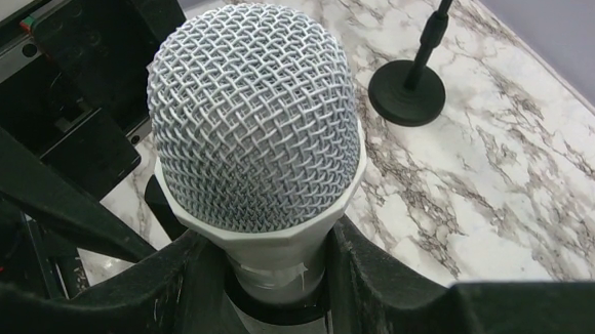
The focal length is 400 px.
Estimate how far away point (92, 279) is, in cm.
46.4
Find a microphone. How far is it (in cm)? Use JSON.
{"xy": [258, 129], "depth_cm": 7.2}
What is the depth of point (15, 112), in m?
0.175
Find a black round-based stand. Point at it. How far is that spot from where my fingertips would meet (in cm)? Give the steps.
Where the fingertips would meet: at (277, 215), depth ≈ 14.9 cm
Black round-based stand: at (406, 106), depth ≈ 56.0 cm
Forward = object depth - fingertip depth = 56.0 - 14.9 = 41.1 cm
Right of the fingertips ≈ 16.3 cm
Down from the fingertips ≈ -9.8 cm
Total distance = √(forward² + right² + down²) = √(41.1² + 16.3² + (-9.8)²) = 45.3 cm
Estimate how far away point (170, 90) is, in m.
0.075
